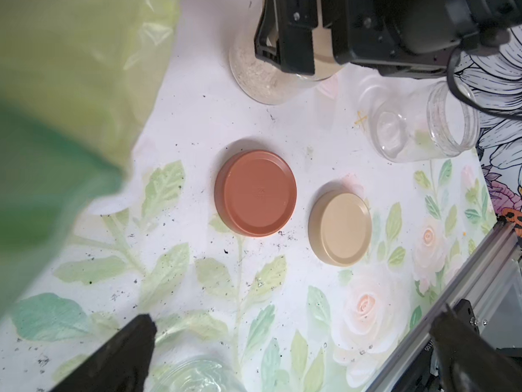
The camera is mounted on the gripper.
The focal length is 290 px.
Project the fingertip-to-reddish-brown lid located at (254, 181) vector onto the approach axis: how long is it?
The reddish-brown lid located at (254, 181): 185 millimeters.
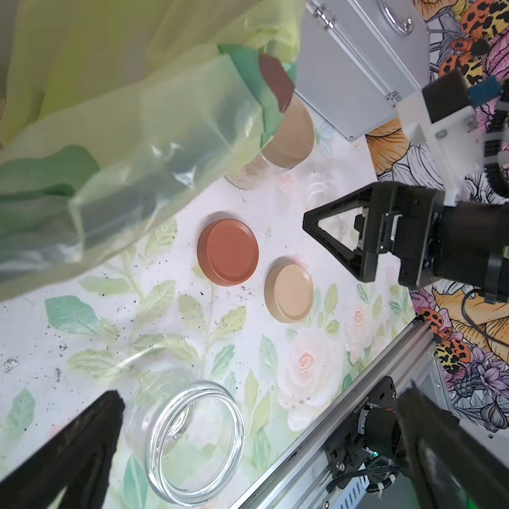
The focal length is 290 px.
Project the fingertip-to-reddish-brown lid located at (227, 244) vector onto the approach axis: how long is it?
The reddish-brown lid located at (227, 244): 265 millimeters.
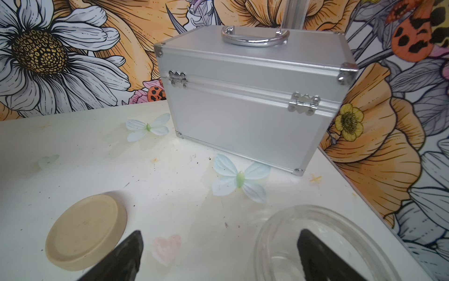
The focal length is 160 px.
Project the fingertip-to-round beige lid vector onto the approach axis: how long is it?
The round beige lid: 66 millimeters.
